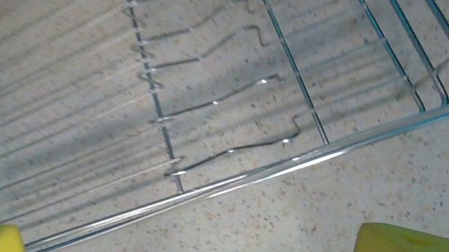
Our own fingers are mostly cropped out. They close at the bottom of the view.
L/R offset from the gripper to the dish rack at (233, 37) (inches)	right by 1.6
the dish rack offset from the fingertips along pointing direction (inches)	9.4
